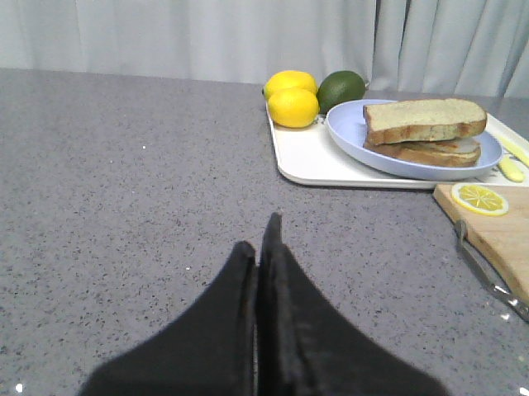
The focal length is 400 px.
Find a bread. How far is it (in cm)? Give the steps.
Pixel: (428, 120)
Edges: (366, 124), (486, 116)
Size in the image = √((486 - 366)² + (124 - 116)²) = 120 px
True size ≈ 14.1 cm
Depth = focal length × true size / size in the image = 400 × 14.1 / 120 = 47.0 cm
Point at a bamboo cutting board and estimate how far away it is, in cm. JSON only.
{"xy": [500, 237], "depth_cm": 38.5}
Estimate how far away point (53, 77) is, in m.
0.690
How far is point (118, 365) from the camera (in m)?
0.058
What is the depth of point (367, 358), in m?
0.065
